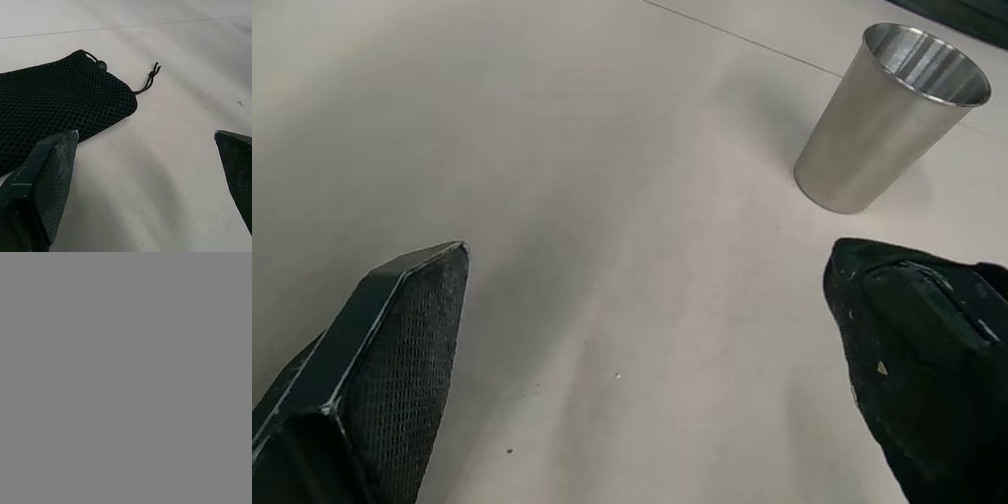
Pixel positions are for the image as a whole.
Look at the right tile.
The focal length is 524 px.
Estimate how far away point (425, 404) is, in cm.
7.8
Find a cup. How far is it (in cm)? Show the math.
Position in the image: (892, 117)
Opposite edges: (844, 76), (917, 160)
Size in the image = sqrt((917 - 844)^2 + (160 - 76)^2) = 111 px
Real size: about 5.4 cm
Depth = focal length * real size / size in the image = 524 * 5.4 / 111 = 25.5 cm
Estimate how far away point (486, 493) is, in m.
0.146
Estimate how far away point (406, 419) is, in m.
0.071
